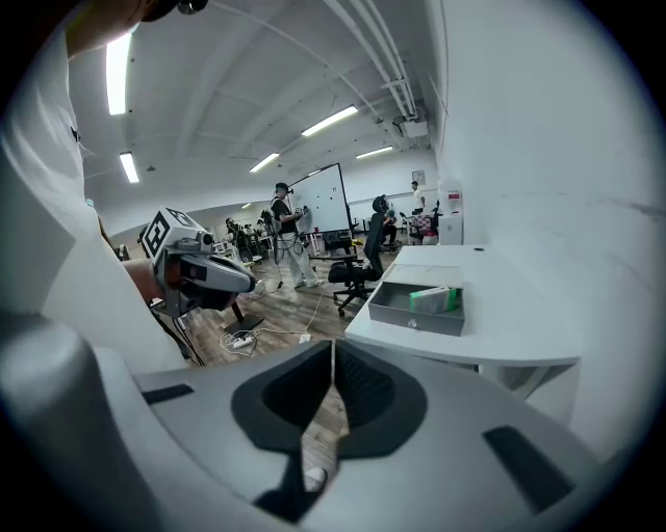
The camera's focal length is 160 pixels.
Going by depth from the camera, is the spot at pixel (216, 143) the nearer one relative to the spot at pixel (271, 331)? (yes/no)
No

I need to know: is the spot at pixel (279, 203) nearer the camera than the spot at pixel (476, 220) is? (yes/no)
No

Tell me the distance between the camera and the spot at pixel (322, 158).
That's 5.13 m.

